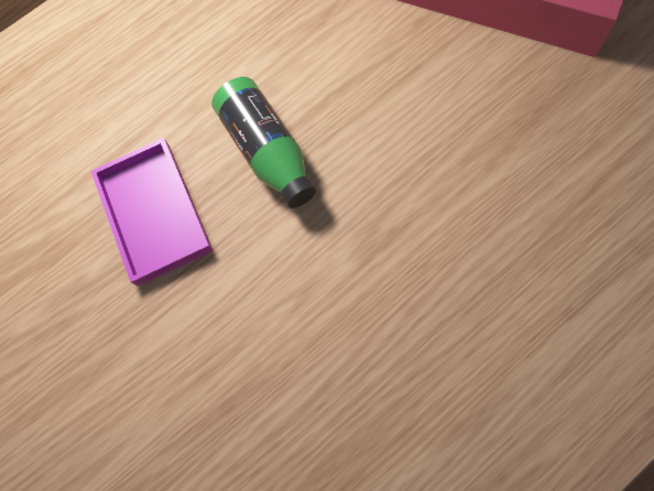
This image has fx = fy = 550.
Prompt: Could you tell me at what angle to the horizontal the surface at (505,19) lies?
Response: Approx. 90°

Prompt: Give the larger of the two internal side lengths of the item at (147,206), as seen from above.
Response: Approx. 4.6 in

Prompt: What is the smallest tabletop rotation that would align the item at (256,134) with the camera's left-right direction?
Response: Approx. 58°

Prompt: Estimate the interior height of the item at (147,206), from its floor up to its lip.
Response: Approx. 0.5 in

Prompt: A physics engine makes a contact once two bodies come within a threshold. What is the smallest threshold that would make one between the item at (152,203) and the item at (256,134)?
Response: Approx. 2.3 in

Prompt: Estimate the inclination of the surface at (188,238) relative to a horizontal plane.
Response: Approx. 0°

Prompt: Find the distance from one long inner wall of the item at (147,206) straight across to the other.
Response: Approx. 2.7 in

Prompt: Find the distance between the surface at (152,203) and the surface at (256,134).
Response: Approx. 5.0 in

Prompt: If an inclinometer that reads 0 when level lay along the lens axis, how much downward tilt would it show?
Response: Approx. 71°

